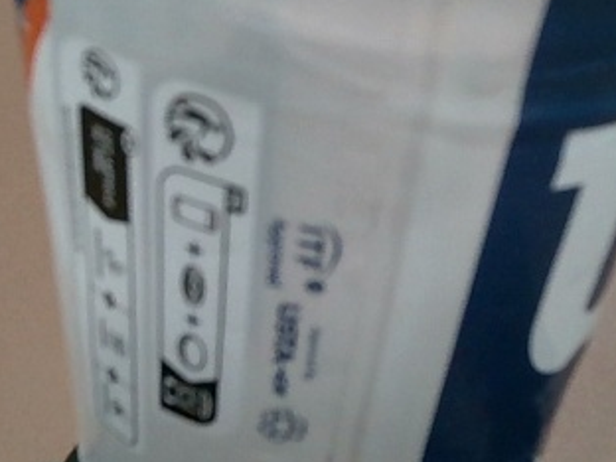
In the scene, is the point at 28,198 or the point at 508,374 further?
the point at 28,198

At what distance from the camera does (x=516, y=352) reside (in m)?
0.083

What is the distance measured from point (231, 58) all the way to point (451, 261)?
29 millimetres

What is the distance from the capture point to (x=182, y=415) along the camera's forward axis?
0.087 meters

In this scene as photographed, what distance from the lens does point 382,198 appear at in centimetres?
7.0

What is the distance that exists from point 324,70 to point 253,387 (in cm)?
3.6

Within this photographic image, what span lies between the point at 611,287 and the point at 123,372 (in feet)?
0.929

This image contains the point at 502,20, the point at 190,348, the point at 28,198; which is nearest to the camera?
the point at 502,20

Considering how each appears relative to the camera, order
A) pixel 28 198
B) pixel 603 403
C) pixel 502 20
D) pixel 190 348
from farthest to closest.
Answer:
pixel 28 198
pixel 603 403
pixel 190 348
pixel 502 20

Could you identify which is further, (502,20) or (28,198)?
(28,198)

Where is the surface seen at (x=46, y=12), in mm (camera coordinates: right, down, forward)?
(-25, -21, 71)

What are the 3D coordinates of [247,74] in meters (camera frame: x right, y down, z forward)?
(-0.005, -0.013, 0.065)

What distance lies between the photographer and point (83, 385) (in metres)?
0.097

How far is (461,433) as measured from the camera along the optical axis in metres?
0.087

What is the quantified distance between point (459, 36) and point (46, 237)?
278mm

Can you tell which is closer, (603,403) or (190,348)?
(190,348)

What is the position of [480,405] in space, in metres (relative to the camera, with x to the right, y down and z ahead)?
(0.019, 0.019, 0.086)

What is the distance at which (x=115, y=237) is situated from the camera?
0.261 feet

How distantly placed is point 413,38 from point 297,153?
15mm

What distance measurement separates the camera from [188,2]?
0.063 m

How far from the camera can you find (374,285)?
0.075m

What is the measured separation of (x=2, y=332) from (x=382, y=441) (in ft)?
0.739

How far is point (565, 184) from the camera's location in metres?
0.072
